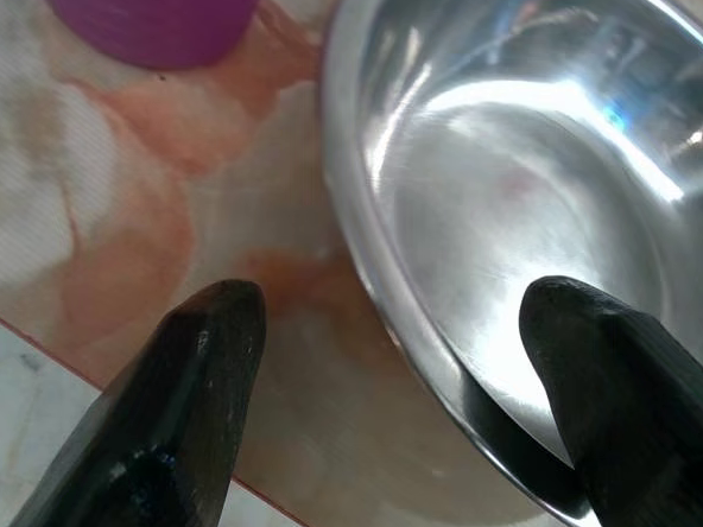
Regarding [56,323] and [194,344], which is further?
[56,323]

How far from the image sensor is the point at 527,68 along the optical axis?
161mm

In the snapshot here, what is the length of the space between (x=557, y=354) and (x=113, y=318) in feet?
0.300

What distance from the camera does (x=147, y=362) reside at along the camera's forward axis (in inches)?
2.61

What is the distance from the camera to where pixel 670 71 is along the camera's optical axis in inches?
6.21

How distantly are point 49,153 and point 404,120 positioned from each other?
9.3cm

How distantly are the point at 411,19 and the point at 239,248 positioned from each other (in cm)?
7.3

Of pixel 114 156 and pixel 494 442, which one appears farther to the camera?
pixel 114 156

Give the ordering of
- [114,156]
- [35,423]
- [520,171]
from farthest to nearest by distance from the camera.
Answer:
1. [35,423]
2. [520,171]
3. [114,156]

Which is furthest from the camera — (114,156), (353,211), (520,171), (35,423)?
(35,423)

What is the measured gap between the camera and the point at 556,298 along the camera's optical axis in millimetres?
91

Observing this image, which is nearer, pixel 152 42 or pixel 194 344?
pixel 194 344

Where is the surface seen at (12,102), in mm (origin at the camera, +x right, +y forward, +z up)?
(-78, 112, 37)

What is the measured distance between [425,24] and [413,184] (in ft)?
0.140

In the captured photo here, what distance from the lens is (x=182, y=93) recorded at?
0.130 meters

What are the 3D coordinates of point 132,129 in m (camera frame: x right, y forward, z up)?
(-0.055, 0.122, 0.033)

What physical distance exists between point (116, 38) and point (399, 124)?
7.8cm

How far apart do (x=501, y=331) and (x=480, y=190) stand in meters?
0.046

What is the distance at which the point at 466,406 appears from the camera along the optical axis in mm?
85

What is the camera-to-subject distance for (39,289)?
103 millimetres

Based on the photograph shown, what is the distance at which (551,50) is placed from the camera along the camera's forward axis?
15.8cm

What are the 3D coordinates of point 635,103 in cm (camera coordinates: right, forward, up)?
(9.8, 16.5, 5.5)

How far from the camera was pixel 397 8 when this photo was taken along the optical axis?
0.121 meters
